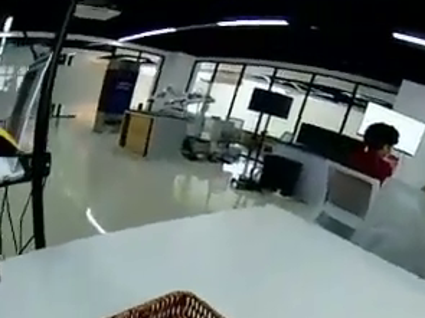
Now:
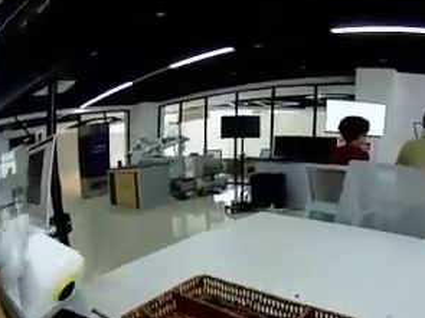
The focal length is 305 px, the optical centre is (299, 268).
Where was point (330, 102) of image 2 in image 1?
[371, 106]
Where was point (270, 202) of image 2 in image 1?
[277, 186]
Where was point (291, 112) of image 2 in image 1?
[325, 104]
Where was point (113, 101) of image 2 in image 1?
[151, 42]
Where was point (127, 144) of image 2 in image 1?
[153, 89]
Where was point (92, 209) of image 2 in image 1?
[97, 146]
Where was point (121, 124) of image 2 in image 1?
[153, 68]
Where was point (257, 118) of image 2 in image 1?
[289, 99]
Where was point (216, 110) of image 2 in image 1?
[251, 80]
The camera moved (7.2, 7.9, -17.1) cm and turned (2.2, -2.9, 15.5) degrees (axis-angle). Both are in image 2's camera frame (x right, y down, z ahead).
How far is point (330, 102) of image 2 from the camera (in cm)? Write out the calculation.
In image 1: (371, 106)
Lens distortion: too large to triangulate
Depth by eye ≈ 288.2 cm
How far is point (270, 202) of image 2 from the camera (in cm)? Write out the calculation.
In image 1: (277, 186)
Lens distortion: small
Corrected for the turn = (277, 186) rotated by (-2.2, 2.9, -15.5) degrees = (273, 205)
Disparity in x = 273 - 270 = 3 px, too small to triangulate
Depth by eye ≈ 474.8 cm
